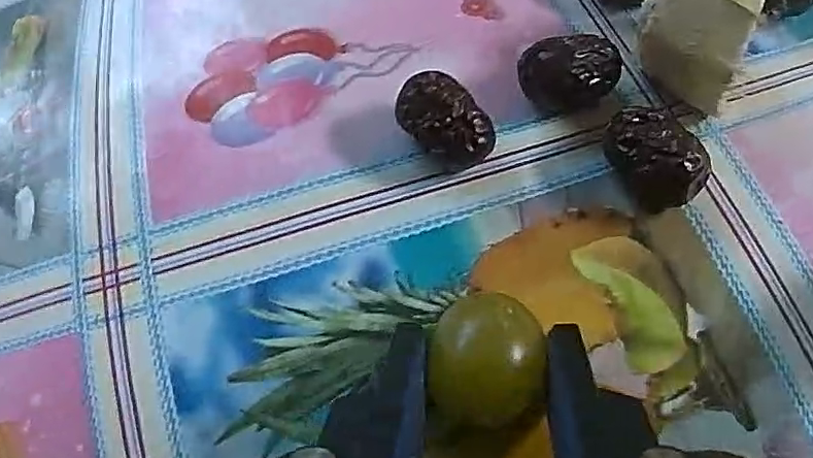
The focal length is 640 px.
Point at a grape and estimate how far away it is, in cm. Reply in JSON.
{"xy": [489, 370], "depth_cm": 10.5}
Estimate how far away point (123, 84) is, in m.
0.154
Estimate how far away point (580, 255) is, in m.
0.134
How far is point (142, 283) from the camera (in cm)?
12.4
